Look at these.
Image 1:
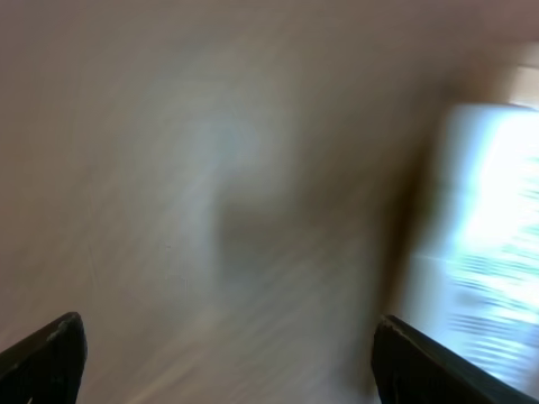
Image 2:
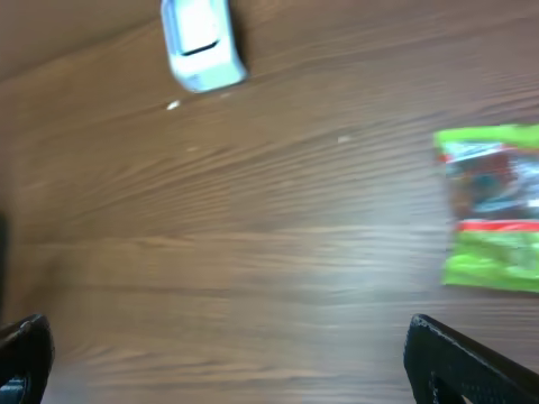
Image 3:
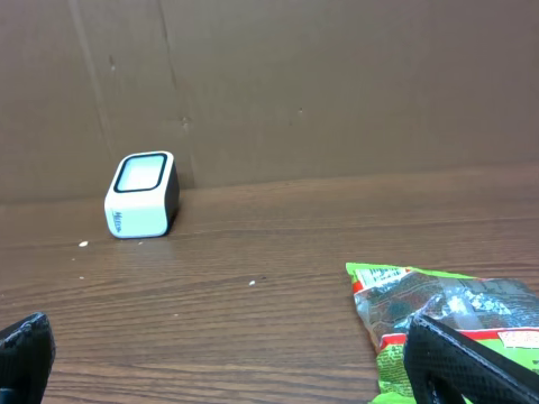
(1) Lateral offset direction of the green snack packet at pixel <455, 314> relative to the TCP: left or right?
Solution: right
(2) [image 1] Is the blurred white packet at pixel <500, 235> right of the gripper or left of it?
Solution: right
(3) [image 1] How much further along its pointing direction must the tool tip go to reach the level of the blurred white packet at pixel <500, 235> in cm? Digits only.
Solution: 6.8
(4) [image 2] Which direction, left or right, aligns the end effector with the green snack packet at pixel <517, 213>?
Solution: right
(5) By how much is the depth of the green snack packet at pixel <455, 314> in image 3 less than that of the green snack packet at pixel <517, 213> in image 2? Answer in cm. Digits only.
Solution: 5.5
